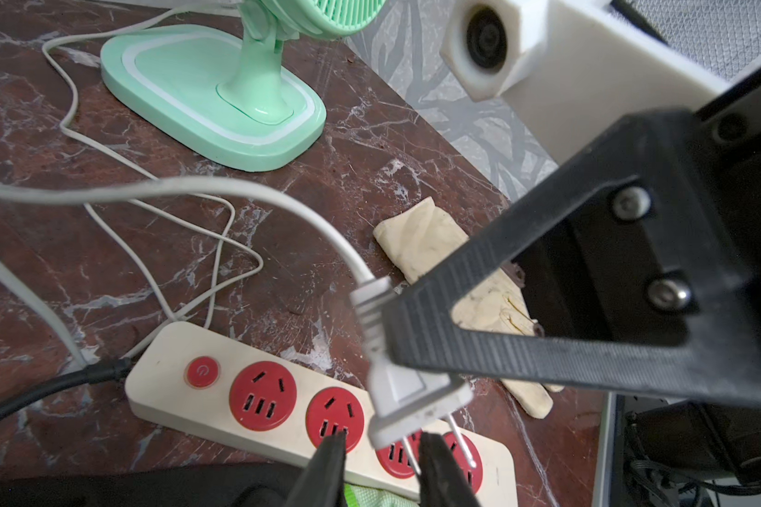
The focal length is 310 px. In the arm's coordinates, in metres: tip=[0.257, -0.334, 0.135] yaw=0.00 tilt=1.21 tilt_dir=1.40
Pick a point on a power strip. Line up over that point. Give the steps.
Power strip: at (206, 386)
Spot straight below the gripper: (381, 449)
Gap right in the image ~ -0.063 m
Gap up in the image ~ 0.043 m
Image right, in the arm's axes = (cos(yaw), sin(yaw)) = (cos(0.00), sin(0.00)) = (1.000, 0.000)
Image up, in the arm's axes = (-sin(yaw), cos(yaw)) = (0.000, 1.000)
Move = gap right * image right + gap up * image up = -0.063 * (1.000, 0.000) + 0.043 * (0.000, 1.000) = (-0.063, 0.043) m
New position = tip + move = (0.257, -0.334) + (-0.063, 0.043) = (0.194, -0.291) m
Length of the move = sqrt((-0.063)**2 + 0.043**2) = 0.076 m
Lined up before the move (within 0.02 m)? 0.076 >= 0.02, so no
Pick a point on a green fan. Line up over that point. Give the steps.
Green fan: at (210, 85)
Spot straight below the gripper: (381, 449)
Gap right in the image ~ -0.154 m
Gap up in the image ~ 0.325 m
Image right, in the arm's axes = (cos(yaw), sin(yaw)) = (cos(0.00), sin(0.00)) = (1.000, 0.000)
Image up, in the arm's axes = (-sin(yaw), cos(yaw)) = (0.000, 1.000)
Move = gap right * image right + gap up * image up = -0.154 * (1.000, 0.000) + 0.325 * (0.000, 1.000) = (-0.154, 0.325) m
New position = tip + move = (0.257, -0.334) + (-0.154, 0.325) = (0.103, -0.009) m
Length of the move = sqrt((-0.154)**2 + 0.325**2) = 0.360 m
Lined up before the move (within 0.02 m)? 0.360 >= 0.02, so no
